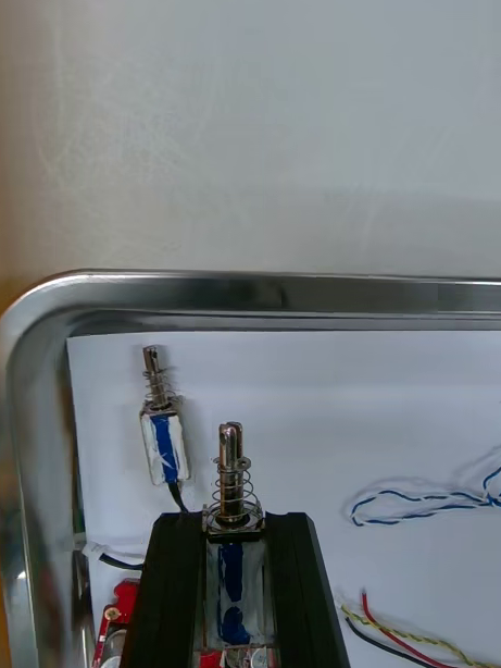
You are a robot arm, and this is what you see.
Seen from the camera, the surface at (61, 173) lies at a depth of 14.6 cm.
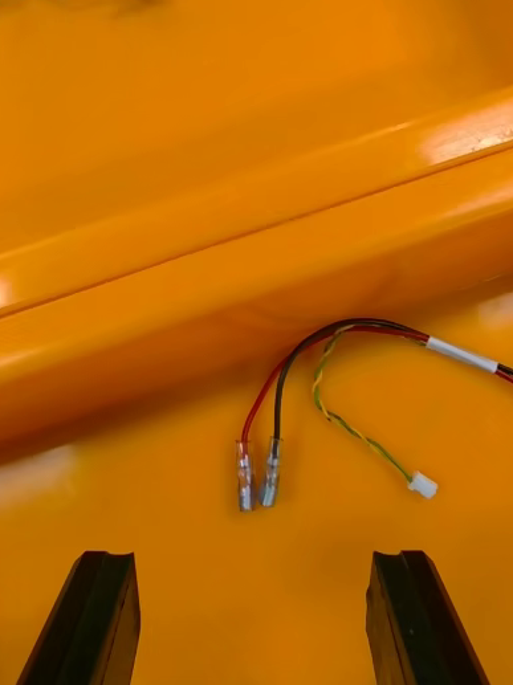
Seen from the camera, the surface at (443, 228) lies at a depth of 12.1 cm.
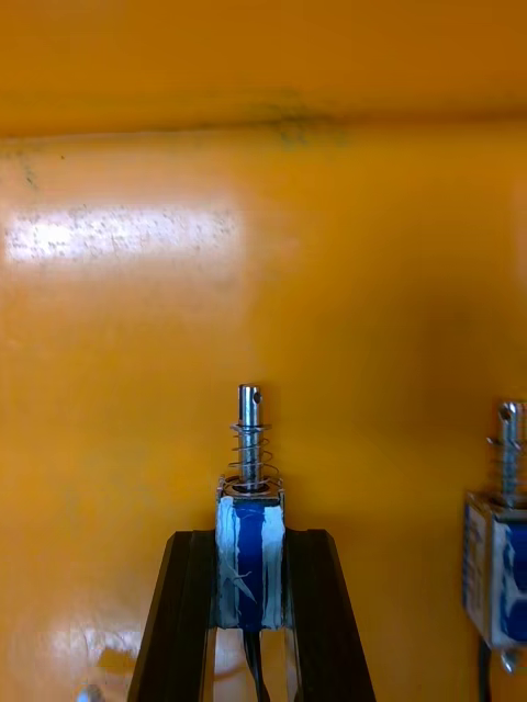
Seen from the camera, the surface at (501, 437) lies at a depth of 10.1 cm.
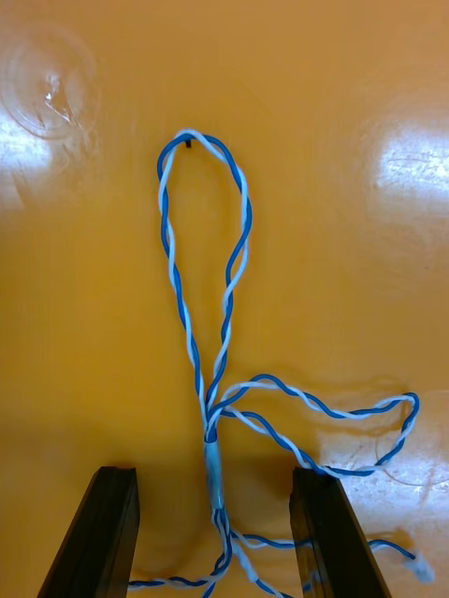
Seen from the camera, the surface at (429, 368) lies at a depth of 9.7 cm.
